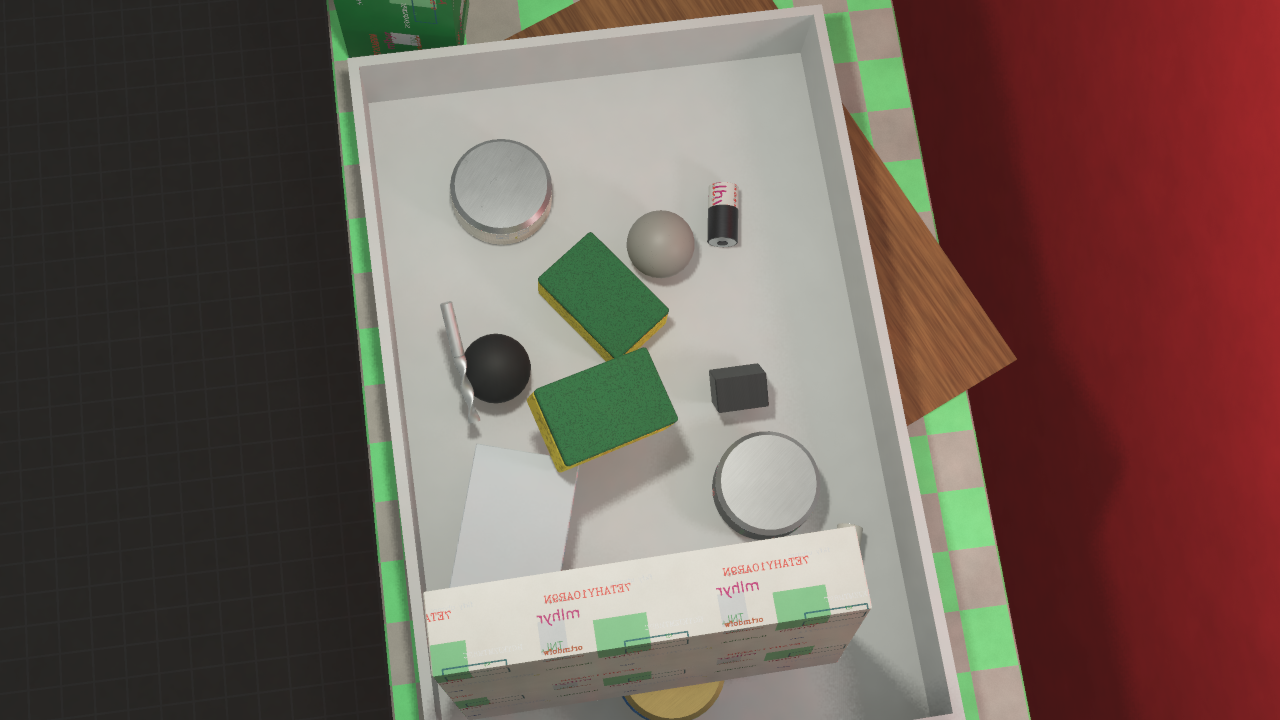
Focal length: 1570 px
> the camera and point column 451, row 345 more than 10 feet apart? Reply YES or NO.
NO
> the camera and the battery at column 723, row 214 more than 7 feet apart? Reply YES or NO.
NO
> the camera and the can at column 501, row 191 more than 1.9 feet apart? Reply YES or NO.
YES
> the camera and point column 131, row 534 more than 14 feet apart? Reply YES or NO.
NO
